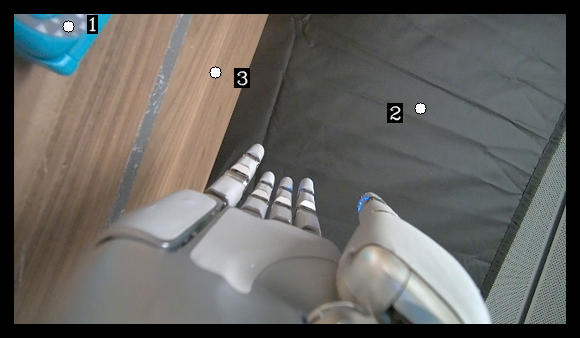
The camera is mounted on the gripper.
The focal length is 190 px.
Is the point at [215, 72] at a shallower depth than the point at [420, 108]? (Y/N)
Y
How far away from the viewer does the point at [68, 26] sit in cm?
About 7.7 cm.
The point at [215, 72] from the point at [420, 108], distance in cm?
I'd say 48.5 cm.
